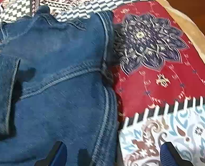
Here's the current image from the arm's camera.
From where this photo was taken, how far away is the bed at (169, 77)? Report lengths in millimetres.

159 millimetres

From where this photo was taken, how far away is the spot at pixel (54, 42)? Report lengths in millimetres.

245 millimetres

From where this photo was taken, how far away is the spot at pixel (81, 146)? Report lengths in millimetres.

140 millimetres

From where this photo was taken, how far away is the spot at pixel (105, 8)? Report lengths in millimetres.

300 millimetres

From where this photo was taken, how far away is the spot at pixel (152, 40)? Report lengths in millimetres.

194 millimetres

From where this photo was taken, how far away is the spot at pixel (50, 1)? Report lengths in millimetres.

406 millimetres

